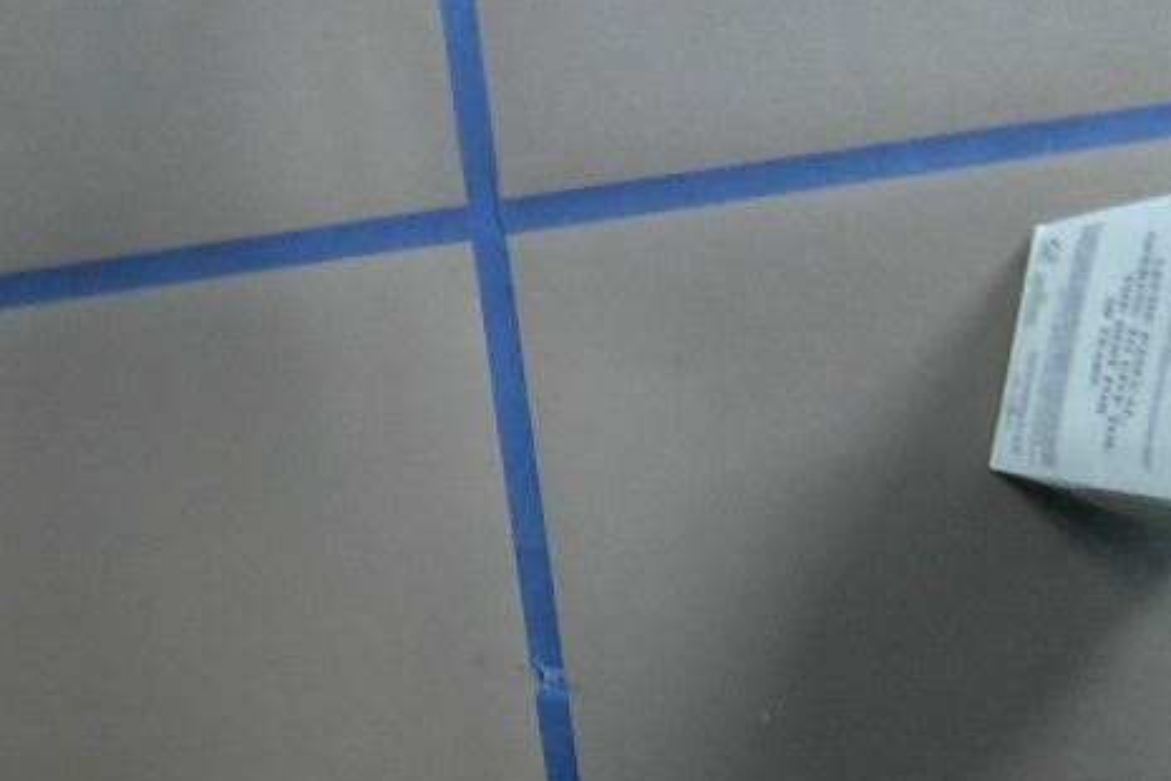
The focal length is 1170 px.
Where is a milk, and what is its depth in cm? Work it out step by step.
Location: (1126, 364)
Opposite edges: (1109, 207), (1109, 505)
Span in the image = 505 - 207 = 298 px
Real span ≈ 7.4 cm
Distance from the camera = focal length · real span / span in the image = 1170 · 7.4 / 298 = 29.1 cm
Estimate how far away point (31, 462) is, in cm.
33.3
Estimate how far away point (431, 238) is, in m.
0.33
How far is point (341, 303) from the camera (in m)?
0.33
